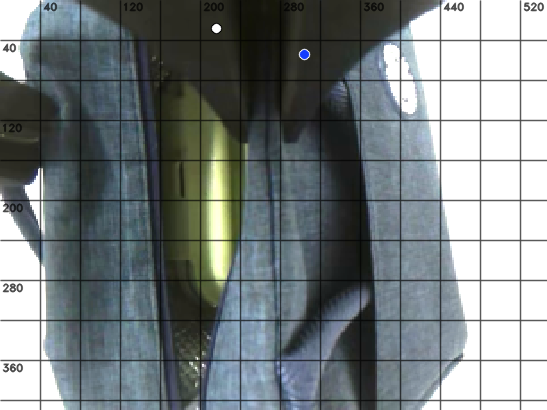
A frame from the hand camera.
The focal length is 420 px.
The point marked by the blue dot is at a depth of 74 millimetres.
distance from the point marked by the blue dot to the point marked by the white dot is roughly 16 millimetres
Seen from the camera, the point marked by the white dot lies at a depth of 66 millimetres.
